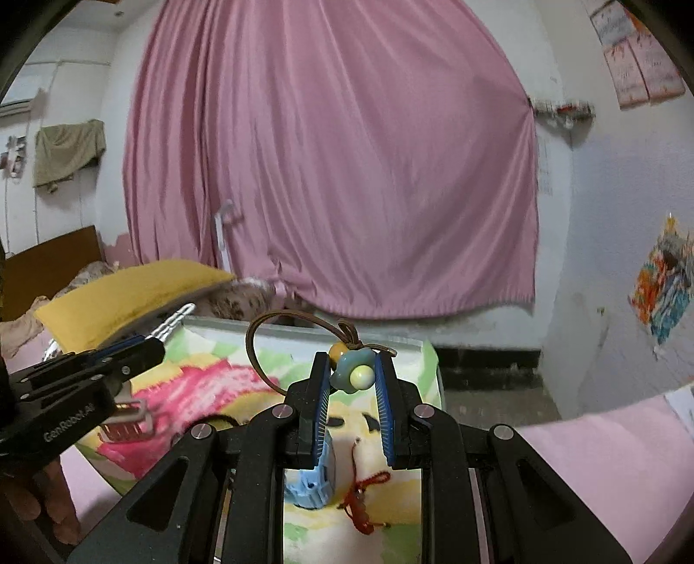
The distance from the camera to the surface at (365,217) is 112.6 centimeters.
Out of the surface at (454,75) and the blue clip at pixel (314,486), closest to the camera is the blue clip at pixel (314,486).
The surface at (260,73) lies at roughly 92.1 centimeters from the camera.
The surface at (518,393) sits 112.6 centimeters from the camera.
